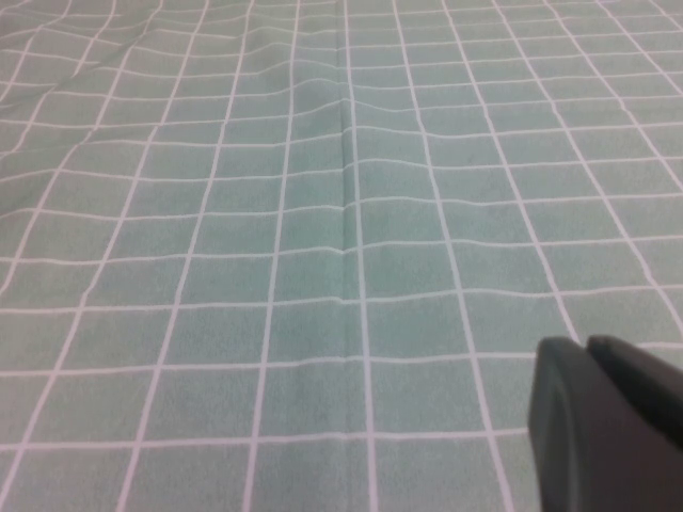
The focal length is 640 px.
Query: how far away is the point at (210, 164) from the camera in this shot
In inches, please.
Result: 16.7 inches
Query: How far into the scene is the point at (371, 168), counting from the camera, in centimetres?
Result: 40.0 centimetres
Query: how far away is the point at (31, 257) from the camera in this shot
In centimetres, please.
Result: 35.9 centimetres
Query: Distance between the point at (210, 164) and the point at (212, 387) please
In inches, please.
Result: 7.4 inches
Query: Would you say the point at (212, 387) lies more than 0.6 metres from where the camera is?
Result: No
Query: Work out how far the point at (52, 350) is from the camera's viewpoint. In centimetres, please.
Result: 30.7 centimetres
